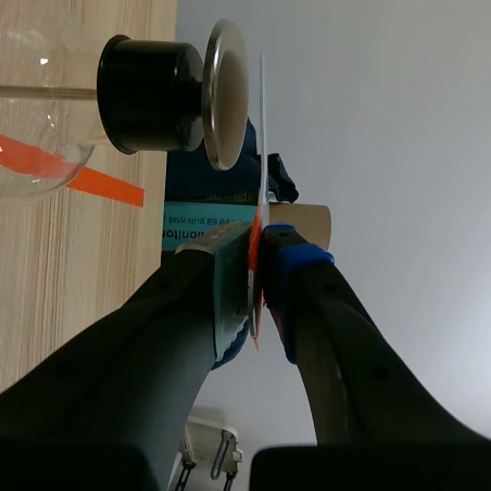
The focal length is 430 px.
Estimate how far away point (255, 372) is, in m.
1.703
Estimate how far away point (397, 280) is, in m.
1.293
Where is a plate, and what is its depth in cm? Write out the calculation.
Pixel: (224, 93)
Edges: (224, 20), (224, 170)
Size in pixels = 170 − 20 = 150 px
Real size ≈ 4.7 cm
Distance from the camera = focal length × real size ÷ size in pixels = 430 × 4.7 ÷ 150 = 13.5 cm
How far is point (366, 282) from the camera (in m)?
1.311
